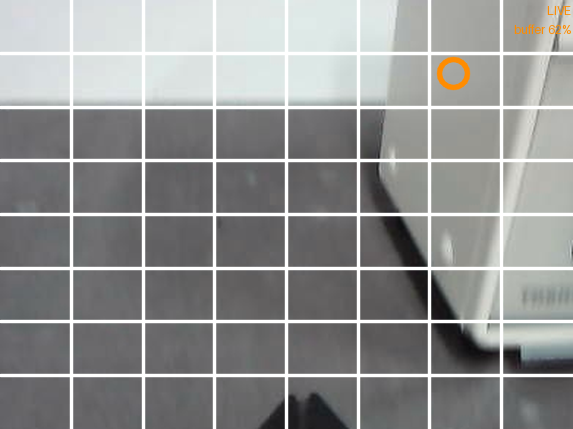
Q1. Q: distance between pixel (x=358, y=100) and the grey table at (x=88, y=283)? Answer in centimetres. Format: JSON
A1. {"value_cm": 44.3}

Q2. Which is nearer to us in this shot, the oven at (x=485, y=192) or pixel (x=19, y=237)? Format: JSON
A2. {"value": "oven at (x=485, y=192)"}

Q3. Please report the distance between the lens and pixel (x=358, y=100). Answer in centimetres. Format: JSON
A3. {"value_cm": 77.1}

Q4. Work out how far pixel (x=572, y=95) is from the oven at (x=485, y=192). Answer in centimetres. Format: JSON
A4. {"value_cm": 5.6}

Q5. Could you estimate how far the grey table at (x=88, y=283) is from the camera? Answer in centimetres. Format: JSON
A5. {"value_cm": 42.0}

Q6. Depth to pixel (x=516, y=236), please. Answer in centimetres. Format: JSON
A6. {"value_cm": 29.8}

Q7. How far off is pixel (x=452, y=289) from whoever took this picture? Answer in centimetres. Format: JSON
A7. {"value_cm": 34.7}

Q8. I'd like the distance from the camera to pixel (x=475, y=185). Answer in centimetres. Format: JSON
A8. {"value_cm": 31.1}

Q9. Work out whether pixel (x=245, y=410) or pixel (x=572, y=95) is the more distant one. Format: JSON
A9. {"value": "pixel (x=245, y=410)"}

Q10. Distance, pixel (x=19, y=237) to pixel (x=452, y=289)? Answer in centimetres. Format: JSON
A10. {"value_cm": 29.8}

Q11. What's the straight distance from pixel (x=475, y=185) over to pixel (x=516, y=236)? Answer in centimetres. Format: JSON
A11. {"value_cm": 3.1}

